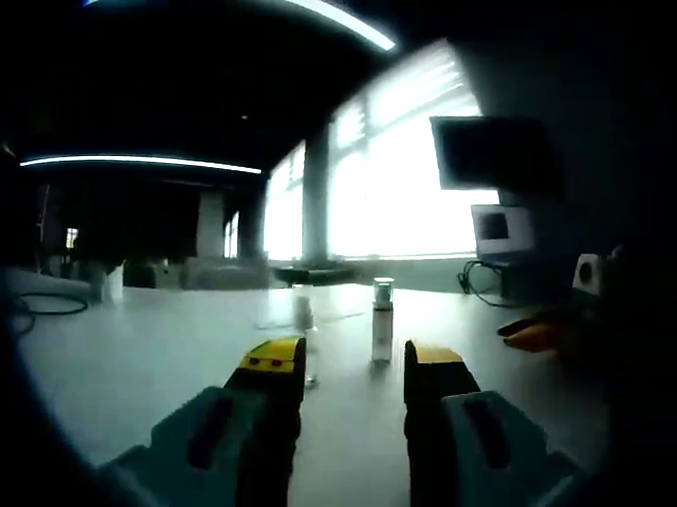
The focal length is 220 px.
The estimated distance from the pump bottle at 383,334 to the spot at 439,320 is twenty-eight centimetres.
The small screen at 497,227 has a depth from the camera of eighty-one centimetres.
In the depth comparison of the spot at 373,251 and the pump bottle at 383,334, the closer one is the pump bottle at 383,334.
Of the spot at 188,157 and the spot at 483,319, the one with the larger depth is the spot at 188,157.
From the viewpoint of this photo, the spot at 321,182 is two hundred fifty-two centimetres away.
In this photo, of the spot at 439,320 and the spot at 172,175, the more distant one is the spot at 172,175.
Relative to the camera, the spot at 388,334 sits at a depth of thirty centimetres.
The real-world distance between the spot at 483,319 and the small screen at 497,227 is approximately fifty-four centimetres.
